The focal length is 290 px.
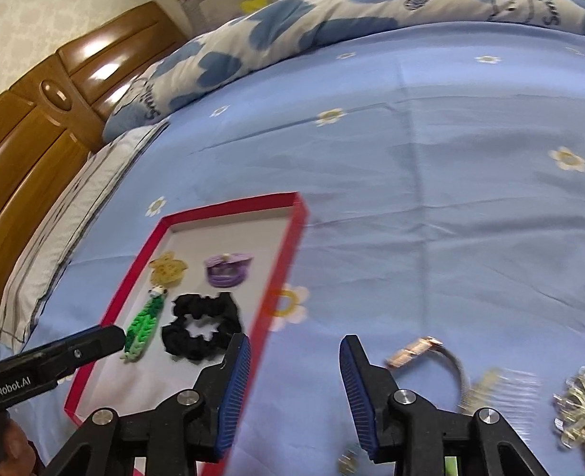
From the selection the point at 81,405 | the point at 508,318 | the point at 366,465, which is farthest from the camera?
the point at 81,405

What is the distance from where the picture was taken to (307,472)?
0.139 m

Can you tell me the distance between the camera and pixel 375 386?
0.264ft

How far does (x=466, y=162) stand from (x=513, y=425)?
0.241m

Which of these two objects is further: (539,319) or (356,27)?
(356,27)

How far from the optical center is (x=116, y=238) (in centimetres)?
46.6

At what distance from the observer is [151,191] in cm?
52.1

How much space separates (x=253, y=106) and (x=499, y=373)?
60.2 cm

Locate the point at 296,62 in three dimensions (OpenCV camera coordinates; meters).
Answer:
(0.012, -0.467, 0.682)

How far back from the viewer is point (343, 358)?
0.108 m

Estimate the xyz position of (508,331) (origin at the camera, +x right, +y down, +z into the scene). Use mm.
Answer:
(143, 57, 148)

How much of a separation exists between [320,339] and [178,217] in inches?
10.35

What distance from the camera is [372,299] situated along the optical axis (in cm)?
20.9

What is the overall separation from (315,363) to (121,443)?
0.154m

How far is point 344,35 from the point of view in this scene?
2.089 ft

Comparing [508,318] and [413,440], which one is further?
[508,318]

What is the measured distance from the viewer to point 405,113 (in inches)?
13.66
